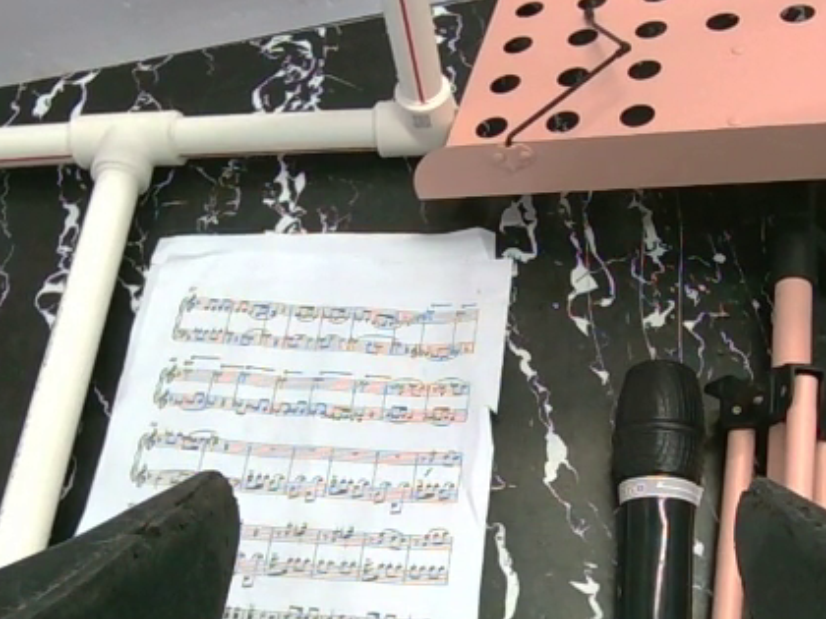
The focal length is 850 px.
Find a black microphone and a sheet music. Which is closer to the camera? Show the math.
Black microphone: pixel (661, 401), depth ≈ 40.3 cm
Sheet music: pixel (313, 362), depth ≈ 47.1 cm
Compare the depths: 40.3 < 47.1
Closer: black microphone
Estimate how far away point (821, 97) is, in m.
0.440
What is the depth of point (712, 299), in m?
0.475
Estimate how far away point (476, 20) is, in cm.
59.3
